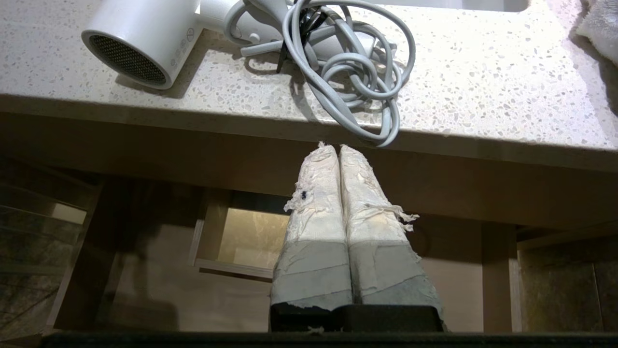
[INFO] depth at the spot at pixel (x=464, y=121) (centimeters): 24.3
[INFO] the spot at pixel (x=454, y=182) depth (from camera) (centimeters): 35.3
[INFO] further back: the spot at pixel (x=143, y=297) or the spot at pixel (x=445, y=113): spot at pixel (x=143, y=297)
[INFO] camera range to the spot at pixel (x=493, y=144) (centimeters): 24.5
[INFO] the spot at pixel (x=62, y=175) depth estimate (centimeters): 65.2
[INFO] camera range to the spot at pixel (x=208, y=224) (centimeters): 68.8
